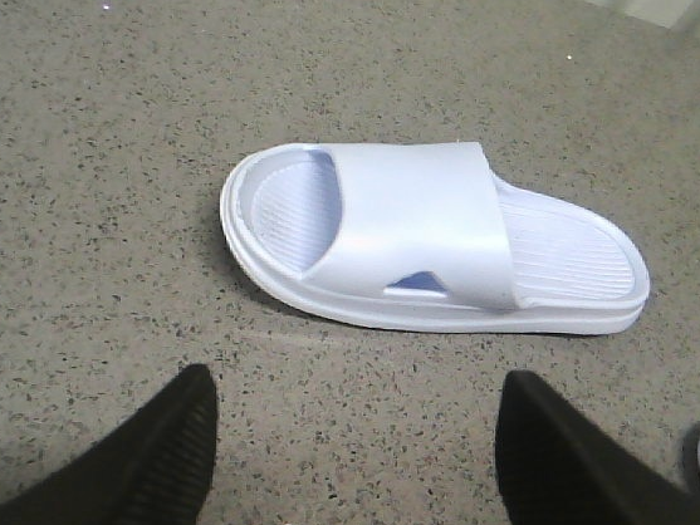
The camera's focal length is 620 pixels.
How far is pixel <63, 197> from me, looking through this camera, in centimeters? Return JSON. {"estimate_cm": 27.3}
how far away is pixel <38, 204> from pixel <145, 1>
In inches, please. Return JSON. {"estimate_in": 6.3}
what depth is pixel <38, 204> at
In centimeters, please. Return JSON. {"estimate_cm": 26.6}
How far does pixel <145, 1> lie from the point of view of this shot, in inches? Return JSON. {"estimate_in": 14.2}
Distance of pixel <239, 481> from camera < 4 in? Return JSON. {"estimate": false}
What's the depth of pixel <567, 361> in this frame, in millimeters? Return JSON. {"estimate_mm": 328}
